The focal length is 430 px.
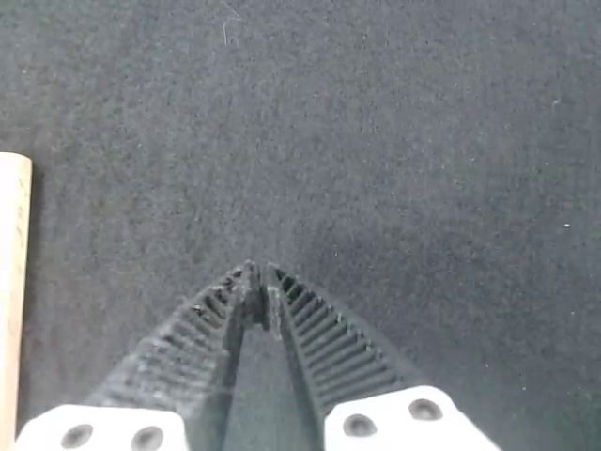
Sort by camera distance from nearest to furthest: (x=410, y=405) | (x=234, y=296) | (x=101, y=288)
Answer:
(x=410, y=405) → (x=234, y=296) → (x=101, y=288)

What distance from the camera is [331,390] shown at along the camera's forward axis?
83 mm

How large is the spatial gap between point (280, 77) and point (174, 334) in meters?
0.102

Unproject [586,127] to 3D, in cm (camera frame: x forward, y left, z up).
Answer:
(15.7, -10.7, 3.4)

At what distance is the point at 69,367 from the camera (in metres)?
0.148

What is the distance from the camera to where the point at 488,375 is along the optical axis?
5.85 inches

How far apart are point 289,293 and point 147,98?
9.3 cm

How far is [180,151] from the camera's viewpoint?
0.508ft

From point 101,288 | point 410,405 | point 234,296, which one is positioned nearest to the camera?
point 410,405

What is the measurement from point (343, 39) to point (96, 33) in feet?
0.300

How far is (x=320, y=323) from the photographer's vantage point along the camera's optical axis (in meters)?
0.101

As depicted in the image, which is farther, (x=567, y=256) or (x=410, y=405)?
(x=567, y=256)

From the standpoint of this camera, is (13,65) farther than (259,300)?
Yes

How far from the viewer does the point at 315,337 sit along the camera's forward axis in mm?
96

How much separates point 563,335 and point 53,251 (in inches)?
7.17

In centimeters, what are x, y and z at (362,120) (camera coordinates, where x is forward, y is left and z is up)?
(15.6, -2.5, 3.6)

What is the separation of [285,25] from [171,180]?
2.80 inches

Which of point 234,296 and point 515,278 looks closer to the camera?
point 234,296

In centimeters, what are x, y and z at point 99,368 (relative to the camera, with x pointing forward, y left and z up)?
(14.8, 6.8, -5.2)

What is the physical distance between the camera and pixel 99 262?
15.1 cm

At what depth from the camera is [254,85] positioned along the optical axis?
157mm

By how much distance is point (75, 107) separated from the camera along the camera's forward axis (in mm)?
156
